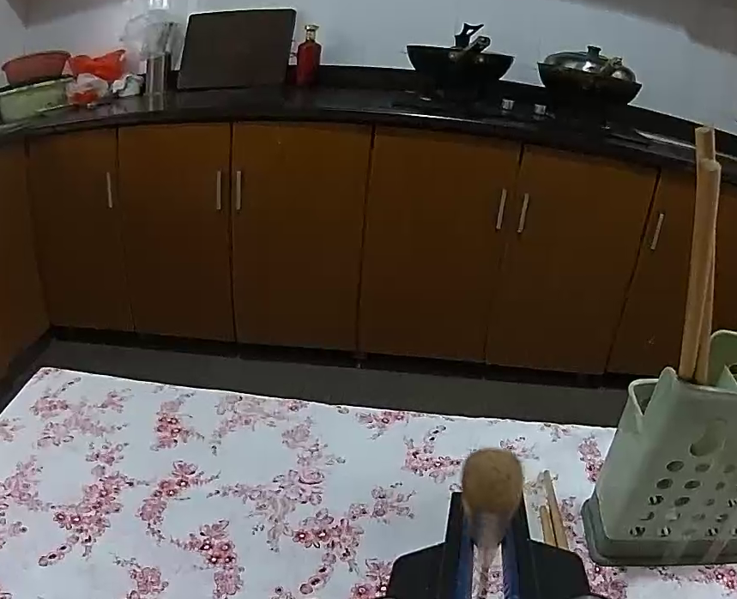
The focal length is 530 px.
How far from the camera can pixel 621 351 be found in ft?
4.88

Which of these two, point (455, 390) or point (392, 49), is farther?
point (392, 49)

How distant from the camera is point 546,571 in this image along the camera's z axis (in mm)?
77

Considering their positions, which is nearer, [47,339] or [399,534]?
[399,534]

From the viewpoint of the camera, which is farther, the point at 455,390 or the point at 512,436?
the point at 455,390

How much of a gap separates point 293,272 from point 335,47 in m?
0.86

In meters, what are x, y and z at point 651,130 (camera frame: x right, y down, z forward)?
(1.003, -0.664, 1.694)

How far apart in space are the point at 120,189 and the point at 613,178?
1394 mm

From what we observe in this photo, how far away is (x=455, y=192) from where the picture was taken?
1.35 m

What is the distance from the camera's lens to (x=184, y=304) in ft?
5.21

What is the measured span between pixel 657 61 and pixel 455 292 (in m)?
1.17

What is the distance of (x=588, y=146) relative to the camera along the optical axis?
125.1cm

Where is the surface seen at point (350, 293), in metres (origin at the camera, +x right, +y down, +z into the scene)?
(-0.052, -0.017, 1.510)

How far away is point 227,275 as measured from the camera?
152.6 cm

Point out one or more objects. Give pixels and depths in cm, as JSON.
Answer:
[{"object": "floral worktop", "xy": [145, 504], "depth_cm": 31.3}, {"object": "green perforated holder", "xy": [712, 469], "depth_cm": 23.0}]

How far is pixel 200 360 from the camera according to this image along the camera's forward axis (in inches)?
64.38

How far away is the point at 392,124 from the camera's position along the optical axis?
130.0 centimetres

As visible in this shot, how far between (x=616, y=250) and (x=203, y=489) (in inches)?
52.00
